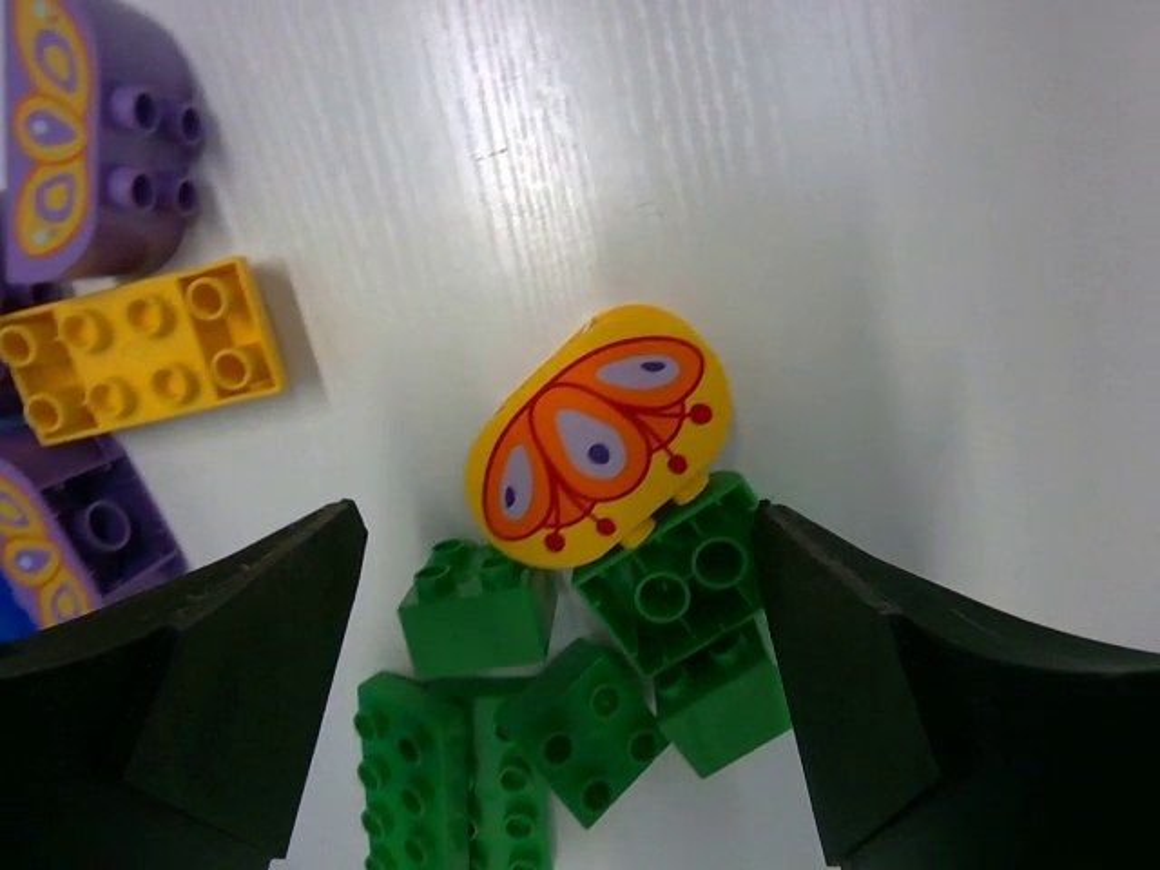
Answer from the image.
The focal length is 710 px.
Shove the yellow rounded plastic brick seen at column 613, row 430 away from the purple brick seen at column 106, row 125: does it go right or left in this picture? right
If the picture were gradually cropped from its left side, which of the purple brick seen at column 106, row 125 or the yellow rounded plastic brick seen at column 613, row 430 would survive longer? the yellow rounded plastic brick
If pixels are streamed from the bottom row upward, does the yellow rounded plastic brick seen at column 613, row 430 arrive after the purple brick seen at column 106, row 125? no
